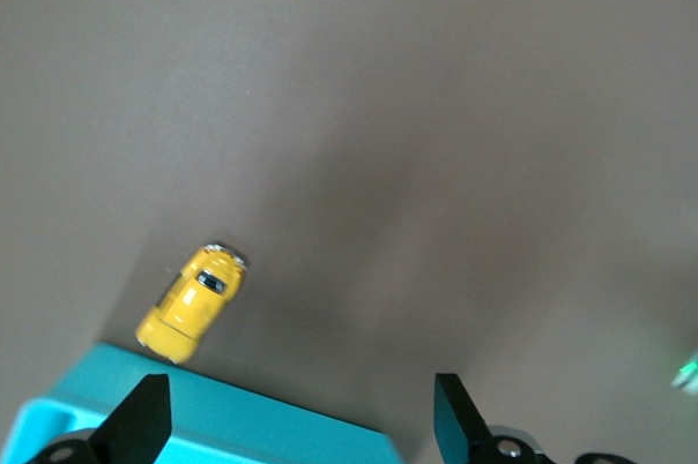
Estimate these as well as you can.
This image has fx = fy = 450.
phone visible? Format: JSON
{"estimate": false}
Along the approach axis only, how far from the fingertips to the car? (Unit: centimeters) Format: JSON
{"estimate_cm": 19.8}
